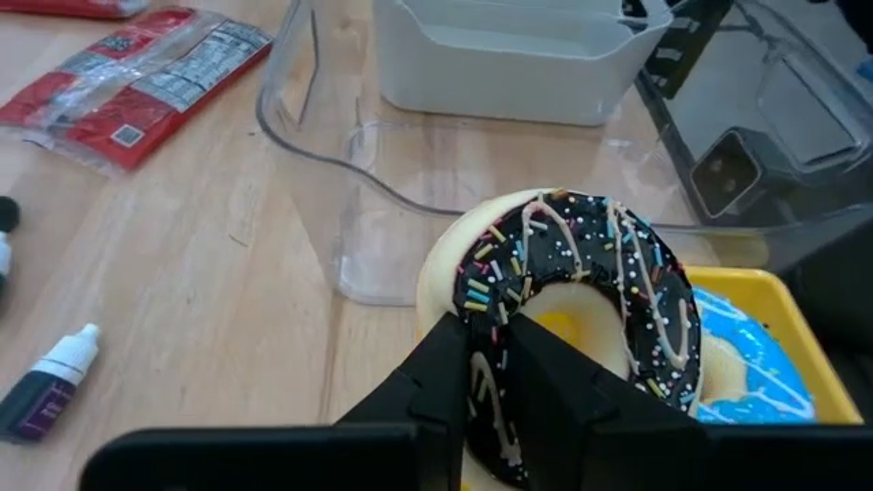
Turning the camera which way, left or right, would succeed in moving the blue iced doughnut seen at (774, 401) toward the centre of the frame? Right
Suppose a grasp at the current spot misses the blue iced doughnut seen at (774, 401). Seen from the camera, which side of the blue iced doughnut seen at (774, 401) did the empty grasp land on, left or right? Left
